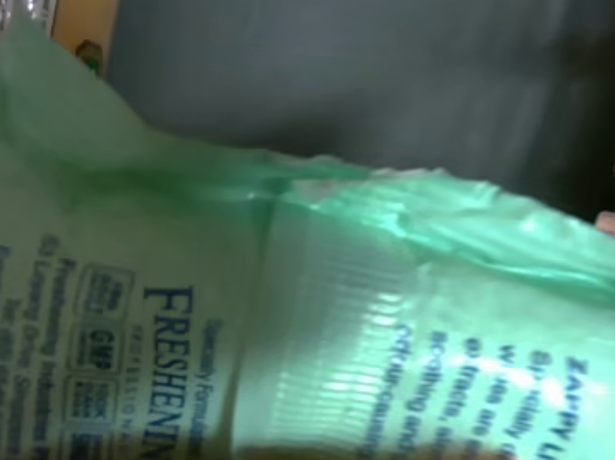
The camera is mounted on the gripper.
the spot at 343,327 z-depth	5 centimeters
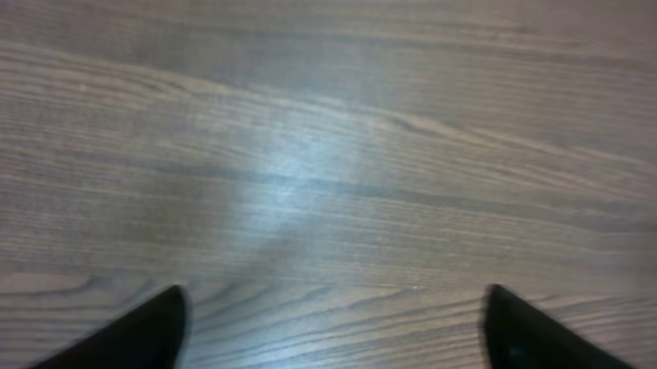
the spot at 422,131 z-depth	32 centimeters
